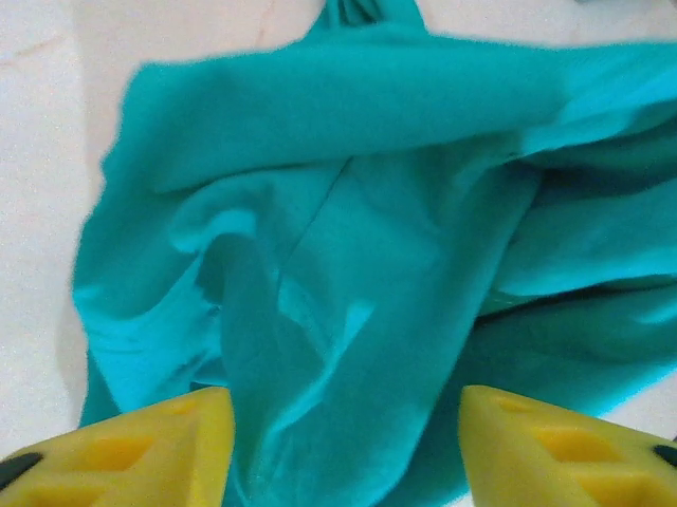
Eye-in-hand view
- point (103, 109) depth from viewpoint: 23.8 cm.
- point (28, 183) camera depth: 21.5 cm.
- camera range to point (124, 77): 24.7 cm.
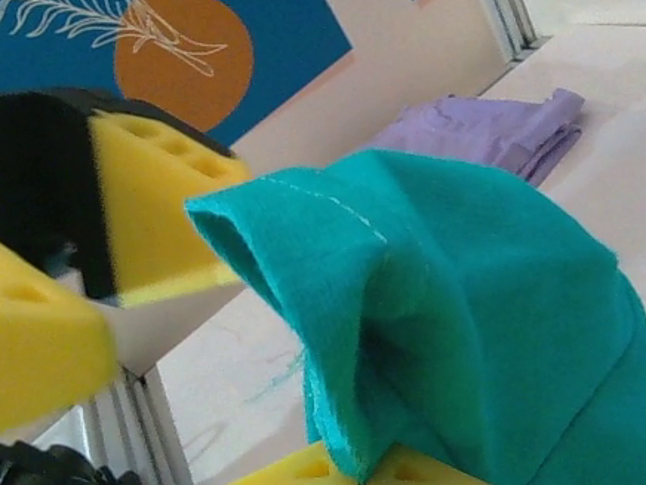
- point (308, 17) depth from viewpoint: 72.7 cm.
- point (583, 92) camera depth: 64.1 cm.
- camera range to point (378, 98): 80.0 cm.
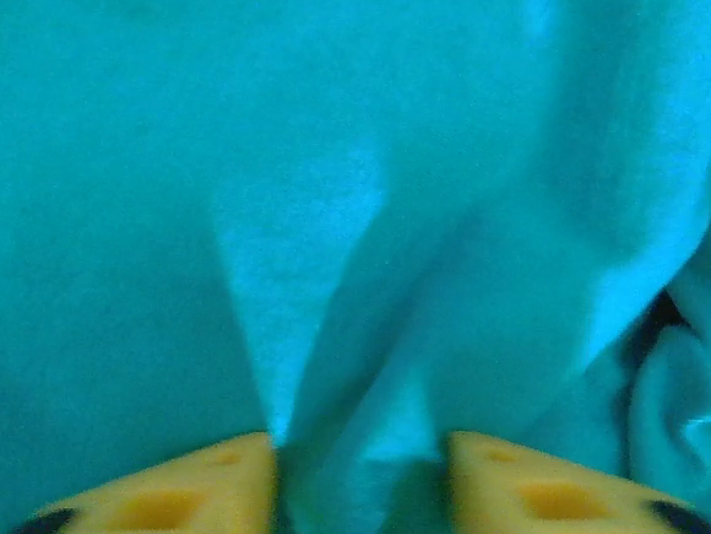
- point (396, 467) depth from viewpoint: 8.6 cm.
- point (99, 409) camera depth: 8.1 cm.
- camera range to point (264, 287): 8.7 cm.
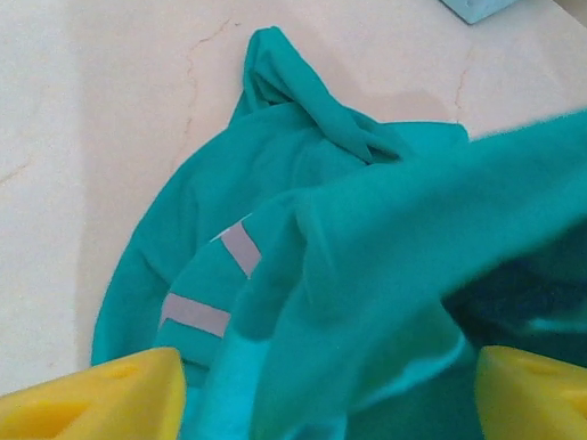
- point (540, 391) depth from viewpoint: 6.9 cm.
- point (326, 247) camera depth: 8.6 cm.
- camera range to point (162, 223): 32.0 cm.
